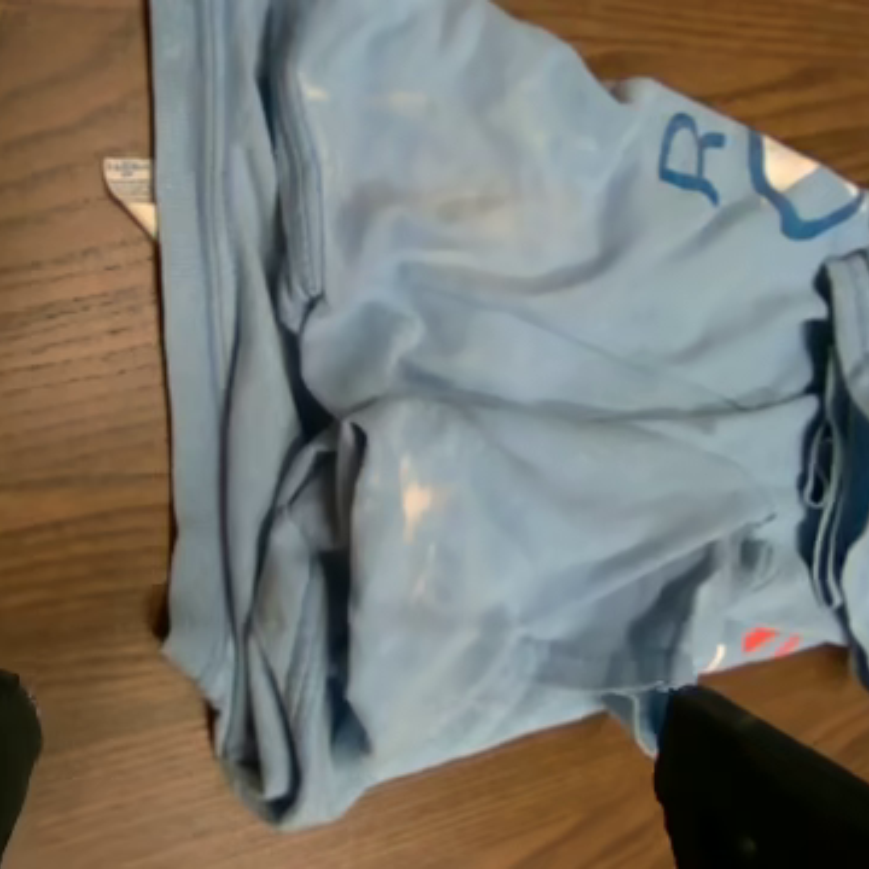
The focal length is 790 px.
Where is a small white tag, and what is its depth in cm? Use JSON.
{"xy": [129, 170], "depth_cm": 21.2}
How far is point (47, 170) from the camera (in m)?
0.205
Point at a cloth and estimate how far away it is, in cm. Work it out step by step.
Position in the image: (648, 406)
Edge pixels: (633, 81), (649, 747)
Span in pixels = sqrt((649 - 633)^2 + (747 - 81)^2) = 666 px
True span: about 23.1 cm
Distance = focal length * true span / span in pixels = 790 * 23.1 / 666 = 27.4 cm
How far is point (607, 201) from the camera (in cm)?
25.9
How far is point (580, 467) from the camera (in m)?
0.266
